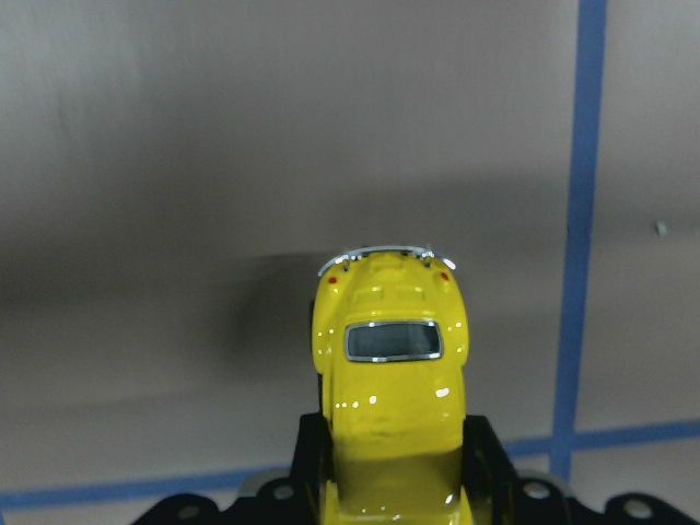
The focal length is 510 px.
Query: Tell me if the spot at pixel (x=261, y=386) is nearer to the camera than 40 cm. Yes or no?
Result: Yes
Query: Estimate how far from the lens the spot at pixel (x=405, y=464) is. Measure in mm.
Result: 127
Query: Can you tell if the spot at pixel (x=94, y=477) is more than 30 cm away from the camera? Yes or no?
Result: No
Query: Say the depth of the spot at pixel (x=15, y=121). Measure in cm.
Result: 17
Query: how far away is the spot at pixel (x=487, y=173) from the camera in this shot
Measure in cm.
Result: 19
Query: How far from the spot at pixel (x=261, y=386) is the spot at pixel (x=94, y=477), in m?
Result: 0.09
